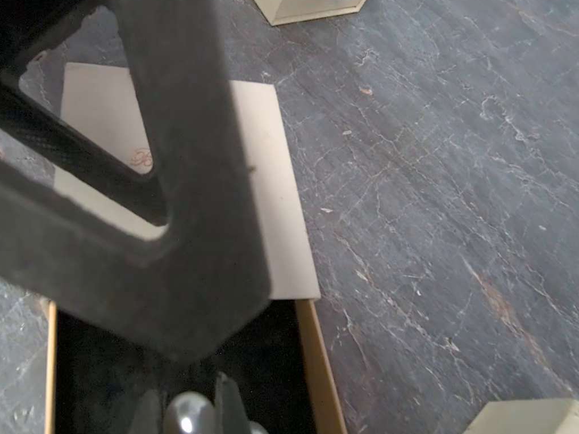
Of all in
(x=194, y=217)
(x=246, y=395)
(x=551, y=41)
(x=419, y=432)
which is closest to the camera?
(x=194, y=217)

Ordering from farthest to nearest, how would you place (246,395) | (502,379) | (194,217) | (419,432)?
(502,379)
(419,432)
(246,395)
(194,217)

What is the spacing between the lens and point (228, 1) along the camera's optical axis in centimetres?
24.6

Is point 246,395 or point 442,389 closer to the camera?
point 246,395

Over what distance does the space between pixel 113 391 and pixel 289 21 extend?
0.764 ft

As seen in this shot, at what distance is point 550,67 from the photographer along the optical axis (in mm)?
360

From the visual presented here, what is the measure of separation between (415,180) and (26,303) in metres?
0.208

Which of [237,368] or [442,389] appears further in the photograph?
[442,389]

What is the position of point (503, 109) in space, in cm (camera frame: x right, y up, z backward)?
(13.7, 6.9, -30.9)

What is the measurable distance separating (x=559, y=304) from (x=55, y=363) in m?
0.245

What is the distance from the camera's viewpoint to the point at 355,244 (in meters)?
0.204

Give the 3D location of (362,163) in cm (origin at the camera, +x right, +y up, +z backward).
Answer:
(3.7, 2.8, -23.1)

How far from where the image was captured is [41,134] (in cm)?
9.1

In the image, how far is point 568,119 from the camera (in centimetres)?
33.3

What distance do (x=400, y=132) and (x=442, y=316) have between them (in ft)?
0.337

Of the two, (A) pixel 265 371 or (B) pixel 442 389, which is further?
(B) pixel 442 389

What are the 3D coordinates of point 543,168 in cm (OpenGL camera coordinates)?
(15.1, 2.9, -29.4)

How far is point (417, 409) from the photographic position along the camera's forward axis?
0.180 meters

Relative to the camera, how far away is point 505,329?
0.220m

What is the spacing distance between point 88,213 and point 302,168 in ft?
0.578

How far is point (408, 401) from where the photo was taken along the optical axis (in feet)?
0.591

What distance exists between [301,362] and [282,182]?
6.2 cm

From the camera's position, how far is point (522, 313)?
230 millimetres
